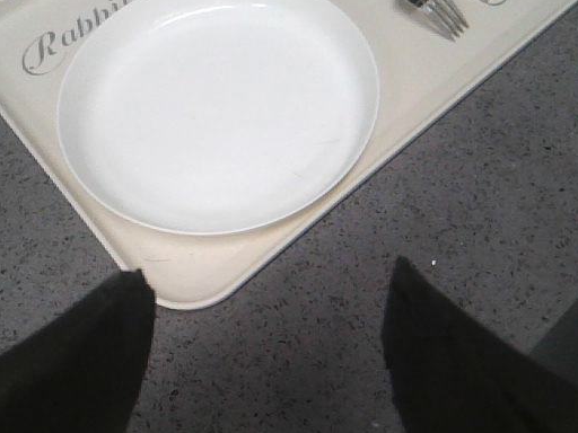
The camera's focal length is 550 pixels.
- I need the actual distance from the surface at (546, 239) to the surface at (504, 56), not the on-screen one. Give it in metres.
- 0.116m.
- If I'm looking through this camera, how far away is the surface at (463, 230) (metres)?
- 0.291m.
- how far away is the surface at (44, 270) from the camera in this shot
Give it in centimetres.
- 29.1cm.
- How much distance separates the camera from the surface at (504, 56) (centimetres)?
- 33.2cm.
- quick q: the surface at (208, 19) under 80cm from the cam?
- Yes.
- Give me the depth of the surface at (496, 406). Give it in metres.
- 0.077m.
